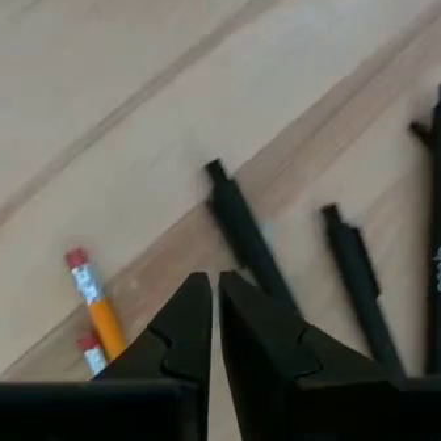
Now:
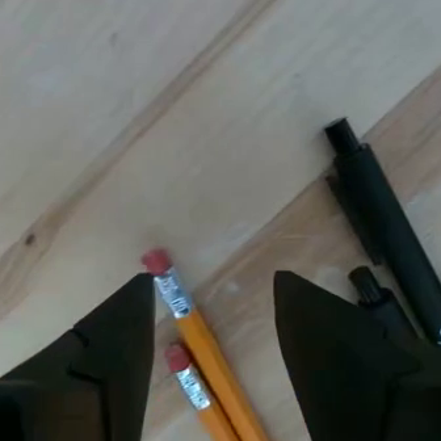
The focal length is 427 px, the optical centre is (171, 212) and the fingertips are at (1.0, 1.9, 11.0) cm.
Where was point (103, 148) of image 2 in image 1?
[39, 169]
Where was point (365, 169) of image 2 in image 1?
[234, 197]
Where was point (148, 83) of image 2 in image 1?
[79, 124]
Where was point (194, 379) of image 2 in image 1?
[100, 358]
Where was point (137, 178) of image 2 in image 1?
[65, 192]
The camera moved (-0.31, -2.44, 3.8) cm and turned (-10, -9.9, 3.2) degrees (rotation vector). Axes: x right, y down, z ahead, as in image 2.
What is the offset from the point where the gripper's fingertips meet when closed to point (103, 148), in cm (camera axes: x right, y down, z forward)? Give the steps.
Same point in image 1: (39, 169)
Lens distortion: small
Corrected for the turn = (39, 169) rotated by (10, 9.9, -3.2) degrees = (110, 100)
Parallax in y = 100 - 148 = -48 px
Pixels from centre = 100 - 212 = -112 px
Depth = (focal length · move down - pixels from centre · move ahead) / parallax = (427 · (-2.44) - (-112) · 3.8) / (-48) = (-1041.88 - (-425.6)) / (-48) = -616.28 / (-48) = 12.8 cm
Right of the camera = (x - centre x) · depth / focal length = (103 - 171) · 12.8 / 427 = -2.0 cm
Down from the camera = (y - centre y) · depth / focal length = (148 - 212) · 12.8 / 427 = -1.9 cm
Offset = (right, down, depth) - fingertips = (-2.0, -1.9, 12.8) - (1.0, 1.9, 11.0) = (-3.0, -3.8, 1.8) cm
Is that point where the fingertips would close? no
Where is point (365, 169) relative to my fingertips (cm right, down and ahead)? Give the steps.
Same point in image 1: (234, 197)
Lens distortion: small
Corrected for the turn = (234, 197) rotated by (10, 9.9, -3.2) degrees = (312, 113)
Parallax in y = 113 - 169 = -56 px
Pixels from centre = 113 - 212 = -99 px
Depth = (focal length · move down - pixels from centre · move ahead) / parallax = (427 · (-2.44) - (-99) · 3.8) / (-56) = (-1041.88 - (-376.2)) / (-56) = -665.68 / (-56) = 11.9 cm
Right of the camera = (x - centre x) · depth / focal length = (365 - 171) · 11.9 / 427 = 5.4 cm
Down from the camera = (y - centre y) · depth / focal length = (169 - 212) · 11.9 / 427 = -1.2 cm
Offset = (right, down, depth) - fingertips = (5.4, -1.2, 11.9) - (1.0, 1.9, 11.0) = (4.4, -3.1, 0.9) cm
Is that point where the fingertips would close? no
